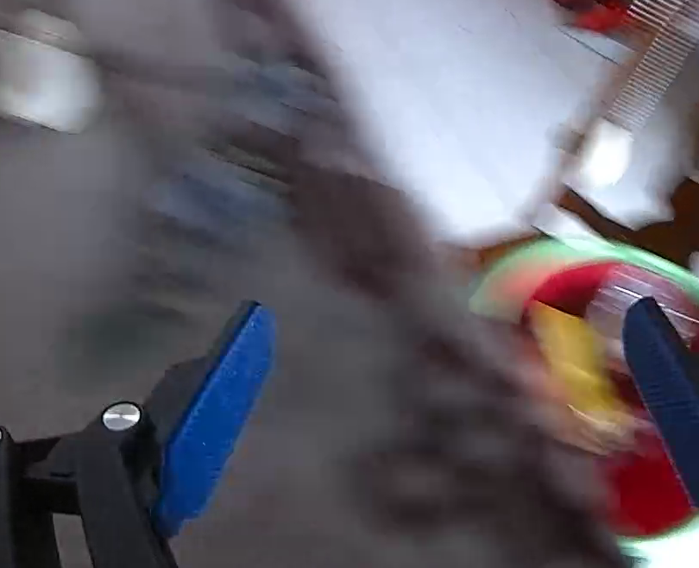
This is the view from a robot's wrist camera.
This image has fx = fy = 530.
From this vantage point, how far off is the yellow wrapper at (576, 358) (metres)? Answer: 0.389 m
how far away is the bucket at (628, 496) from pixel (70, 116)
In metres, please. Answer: 0.479 m
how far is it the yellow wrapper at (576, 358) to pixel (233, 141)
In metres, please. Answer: 0.297 m
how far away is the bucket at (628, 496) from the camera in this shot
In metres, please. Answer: 0.366 m
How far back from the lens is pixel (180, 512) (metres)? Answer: 0.078 m
